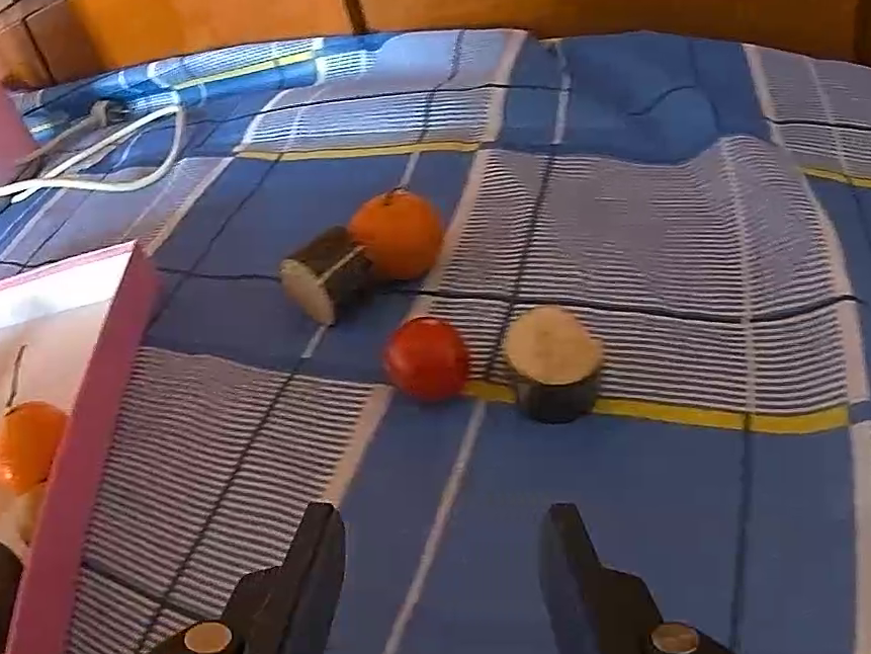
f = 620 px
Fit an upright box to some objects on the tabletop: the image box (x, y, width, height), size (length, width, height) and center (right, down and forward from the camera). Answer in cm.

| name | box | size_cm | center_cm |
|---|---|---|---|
| red tomato | [384, 317, 85, 85] | [2.5, 2.5, 1.9] | [-0.2, 1.4, 22.1] |

